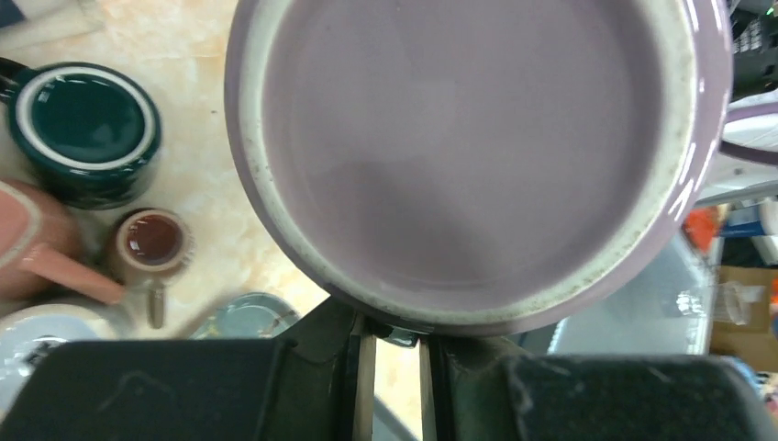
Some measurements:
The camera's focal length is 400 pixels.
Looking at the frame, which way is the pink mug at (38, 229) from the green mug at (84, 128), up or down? Down
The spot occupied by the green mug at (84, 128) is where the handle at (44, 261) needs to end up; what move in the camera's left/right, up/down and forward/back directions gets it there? Right 0.0 centimetres; up 8.3 centimetres; forward 2.9 centimetres
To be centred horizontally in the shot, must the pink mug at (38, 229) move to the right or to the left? Right
